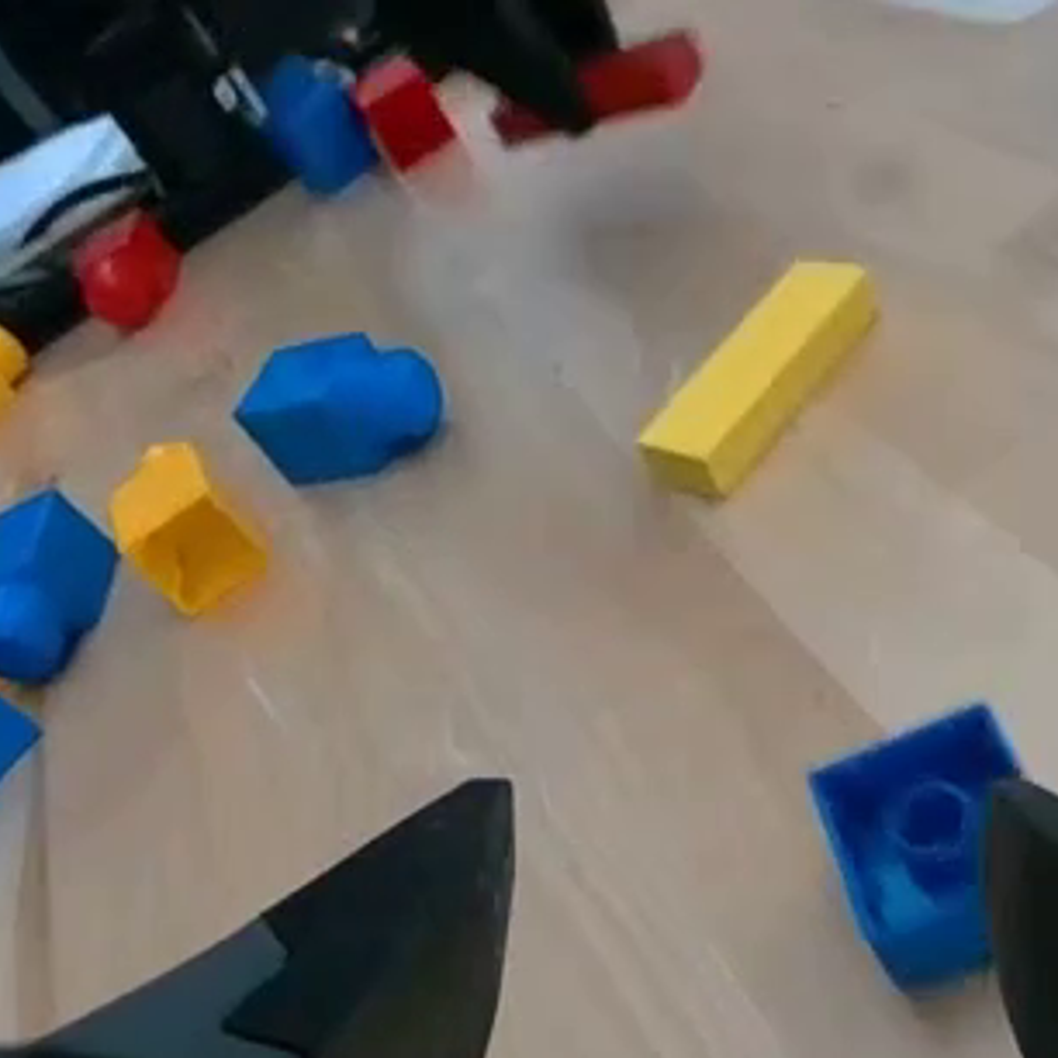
If someone blew on the small blue cube at pixel 917,841 from the side facing away from the middle of the photo, which way would it drift in the image, right or left?
[A] left [B] right
Answer:
[A] left
If the camera moved only as far as the small blue cube at pixel 917,841 is away, would it still fall short of the yellow bar at pixel 758,375?
[A] no [B] yes
Answer:
[B] yes
If the camera image is displayed rotated a half-turn, which side, right or left, would the small blue cube at pixel 917,841 be on relative to the yellow bar at pixel 758,375?
[A] left [B] right
Answer:
[A] left
To bring the yellow bar at pixel 758,375 to the middle of the view, should the viewport pan left or right?
[A] right [B] left
Answer:
[A] right
